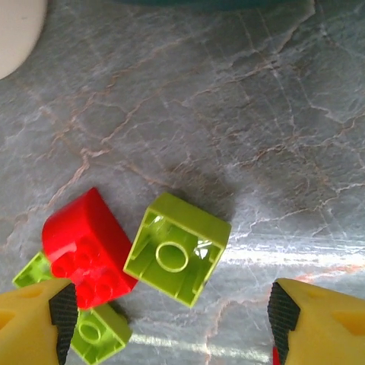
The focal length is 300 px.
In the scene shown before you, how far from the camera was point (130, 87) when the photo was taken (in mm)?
120

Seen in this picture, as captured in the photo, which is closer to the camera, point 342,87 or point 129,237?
point 342,87

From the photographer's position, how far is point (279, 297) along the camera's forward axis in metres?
0.087

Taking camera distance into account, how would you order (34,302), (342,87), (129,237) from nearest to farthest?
(34,302) < (342,87) < (129,237)

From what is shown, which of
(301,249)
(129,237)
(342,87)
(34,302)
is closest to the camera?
(34,302)

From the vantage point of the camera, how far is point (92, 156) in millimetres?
135

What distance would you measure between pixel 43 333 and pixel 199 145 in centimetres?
8.2

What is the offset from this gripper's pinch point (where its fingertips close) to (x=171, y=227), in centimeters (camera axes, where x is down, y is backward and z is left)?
(-1.7, -2.4, 0.1)

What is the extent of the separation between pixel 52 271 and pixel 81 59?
0.310 feet

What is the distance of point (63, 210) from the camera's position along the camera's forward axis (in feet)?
0.463

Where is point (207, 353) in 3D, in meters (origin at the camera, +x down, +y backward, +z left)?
(0.086, -0.150, -0.012)

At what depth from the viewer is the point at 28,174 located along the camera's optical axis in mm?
149

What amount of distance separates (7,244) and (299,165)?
0.530 ft

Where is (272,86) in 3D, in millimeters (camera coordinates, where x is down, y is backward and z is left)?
(-34, -106, -32)

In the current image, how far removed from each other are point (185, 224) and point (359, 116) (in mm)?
70

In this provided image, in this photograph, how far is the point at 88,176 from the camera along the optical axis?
0.456 ft

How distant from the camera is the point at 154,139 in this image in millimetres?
124

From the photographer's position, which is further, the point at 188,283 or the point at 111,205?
the point at 111,205

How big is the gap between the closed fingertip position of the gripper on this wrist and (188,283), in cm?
2.5

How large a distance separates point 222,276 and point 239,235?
0.073 feet

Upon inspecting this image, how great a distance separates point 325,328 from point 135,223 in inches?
3.65

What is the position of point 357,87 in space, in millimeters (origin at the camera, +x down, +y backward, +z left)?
(-31, -100, -58)

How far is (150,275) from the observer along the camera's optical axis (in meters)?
0.120

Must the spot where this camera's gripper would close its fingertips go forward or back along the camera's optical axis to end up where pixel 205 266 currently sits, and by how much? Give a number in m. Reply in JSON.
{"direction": "forward", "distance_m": 0.019}

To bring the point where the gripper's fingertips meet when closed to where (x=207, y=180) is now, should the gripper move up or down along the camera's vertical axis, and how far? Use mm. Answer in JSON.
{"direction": "up", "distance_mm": 35}

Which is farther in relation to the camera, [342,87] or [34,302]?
[342,87]

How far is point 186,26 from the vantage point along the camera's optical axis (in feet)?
0.354
